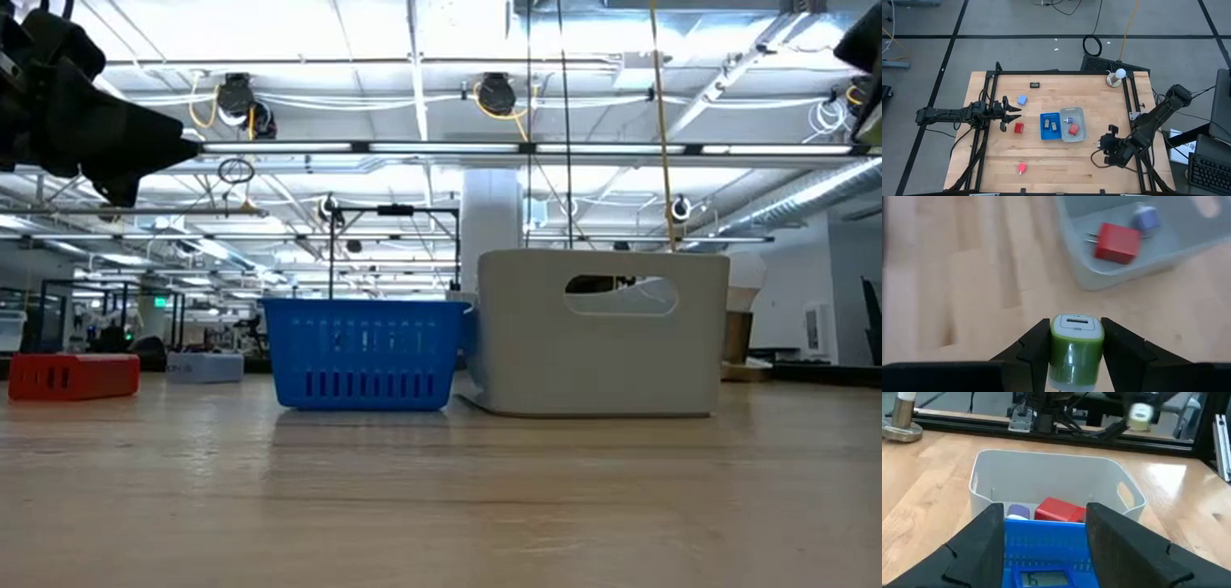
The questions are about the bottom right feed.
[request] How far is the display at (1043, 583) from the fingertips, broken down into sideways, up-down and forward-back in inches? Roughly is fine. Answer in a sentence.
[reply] I can touch the display at (1043, 583) with my fingertips by moving 1 inch right, 7 inches down and 6 inches forward.
